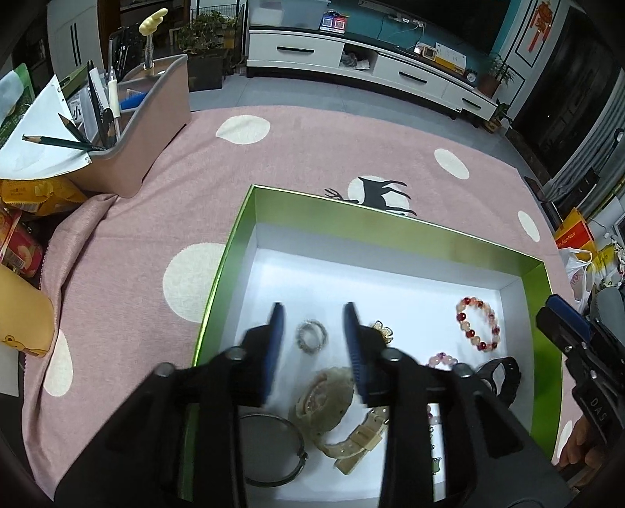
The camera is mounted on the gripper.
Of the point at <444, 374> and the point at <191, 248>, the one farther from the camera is the point at <191, 248>.
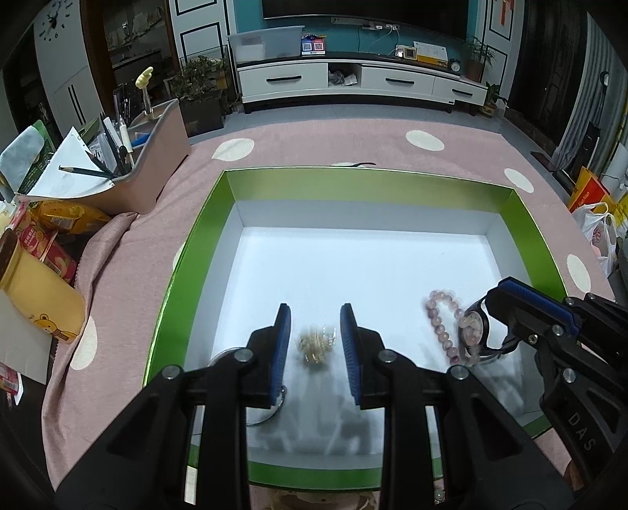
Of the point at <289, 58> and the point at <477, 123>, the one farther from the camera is the point at <477, 123>.
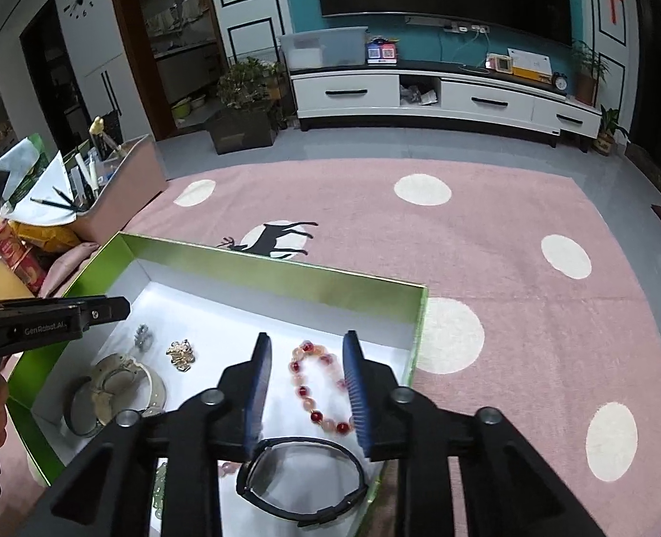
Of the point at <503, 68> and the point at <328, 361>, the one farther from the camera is the point at <503, 68>.
